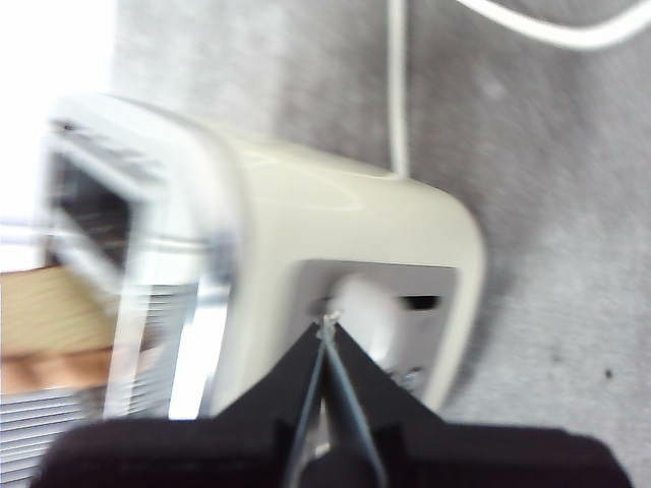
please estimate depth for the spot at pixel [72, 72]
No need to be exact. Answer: The image puts the spot at pixel [72, 72] at a depth of 728 mm.
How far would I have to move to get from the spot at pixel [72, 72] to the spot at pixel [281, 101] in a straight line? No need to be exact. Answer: Taking depth into account, the spot at pixel [72, 72] and the spot at pixel [281, 101] are 515 mm apart.
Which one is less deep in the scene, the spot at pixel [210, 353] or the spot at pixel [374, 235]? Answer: In the comparison between the spot at pixel [210, 353] and the spot at pixel [374, 235], the closer to the camera is the spot at pixel [210, 353].
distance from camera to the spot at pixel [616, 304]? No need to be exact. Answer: Seen from the camera, the spot at pixel [616, 304] lies at a depth of 209 mm.
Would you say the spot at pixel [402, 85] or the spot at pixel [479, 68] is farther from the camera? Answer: Of the spot at pixel [402, 85] and the spot at pixel [479, 68], the one farther from the camera is the spot at pixel [402, 85].
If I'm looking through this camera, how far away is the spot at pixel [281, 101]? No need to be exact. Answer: Judging by eye, the spot at pixel [281, 101] is 398 mm from the camera.
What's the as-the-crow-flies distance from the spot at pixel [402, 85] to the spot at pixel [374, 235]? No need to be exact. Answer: Going straight from the spot at pixel [402, 85] to the spot at pixel [374, 235] covers 165 mm.
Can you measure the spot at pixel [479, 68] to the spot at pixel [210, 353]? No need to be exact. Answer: The straight-line distance between the spot at pixel [479, 68] and the spot at pixel [210, 353] is 217 mm.
